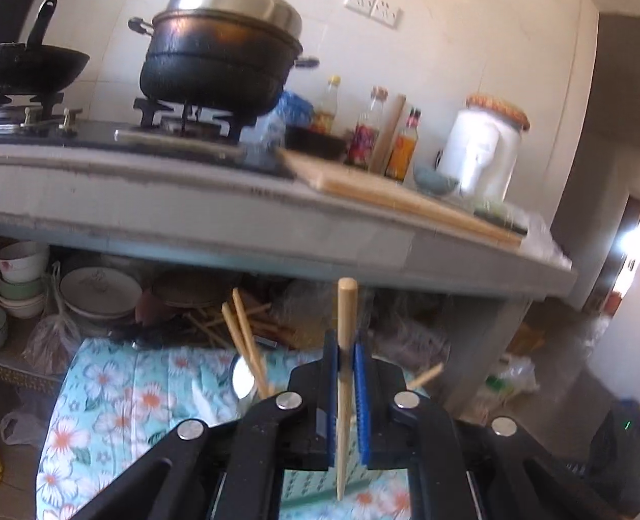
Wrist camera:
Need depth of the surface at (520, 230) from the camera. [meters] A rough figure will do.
0.53m, roughly.
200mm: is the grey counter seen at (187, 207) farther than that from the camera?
yes
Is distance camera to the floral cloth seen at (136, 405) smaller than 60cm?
yes
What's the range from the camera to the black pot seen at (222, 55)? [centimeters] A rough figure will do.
Its depth is about 36cm.
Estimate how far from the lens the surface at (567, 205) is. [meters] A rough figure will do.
I'd estimate 3.35m.
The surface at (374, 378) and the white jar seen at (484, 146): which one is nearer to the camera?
The surface at (374, 378) is nearer the lens.
